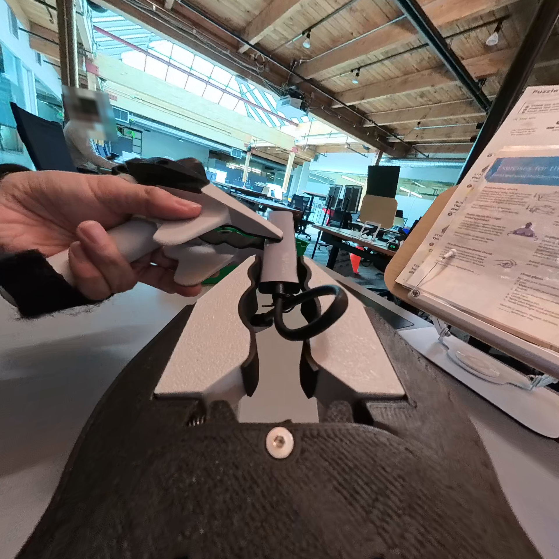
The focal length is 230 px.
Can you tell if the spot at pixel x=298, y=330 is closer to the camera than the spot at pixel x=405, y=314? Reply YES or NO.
YES
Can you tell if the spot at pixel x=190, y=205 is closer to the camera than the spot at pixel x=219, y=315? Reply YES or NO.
NO
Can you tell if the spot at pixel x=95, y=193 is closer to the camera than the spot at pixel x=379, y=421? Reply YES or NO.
NO
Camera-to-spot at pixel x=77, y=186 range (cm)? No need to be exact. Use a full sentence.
The camera is separated from the spot at pixel x=77, y=186 by 15 cm.
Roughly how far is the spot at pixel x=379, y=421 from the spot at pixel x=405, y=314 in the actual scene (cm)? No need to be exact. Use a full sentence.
The direct distance between the spot at pixel x=379, y=421 and the spot at pixel x=405, y=314 works out to 60 cm.
